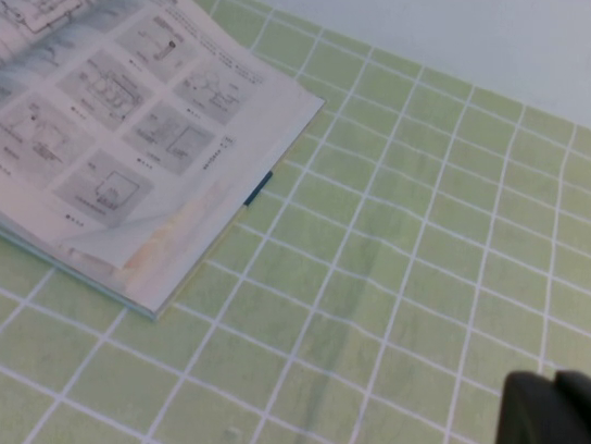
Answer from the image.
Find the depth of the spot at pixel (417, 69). Approx. 23.8 inches
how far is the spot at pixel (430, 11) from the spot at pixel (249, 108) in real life Approx. 7.5 inches
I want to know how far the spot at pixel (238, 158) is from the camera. Approx. 18.7 inches
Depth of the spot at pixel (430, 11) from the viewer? Approx. 22.8 inches
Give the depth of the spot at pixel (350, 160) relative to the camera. Approx. 20.1 inches
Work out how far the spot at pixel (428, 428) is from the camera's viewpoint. Approx. 14.5 inches
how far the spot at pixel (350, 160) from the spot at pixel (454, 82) Approx. 6.2 inches
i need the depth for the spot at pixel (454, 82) Approx. 23.8 inches
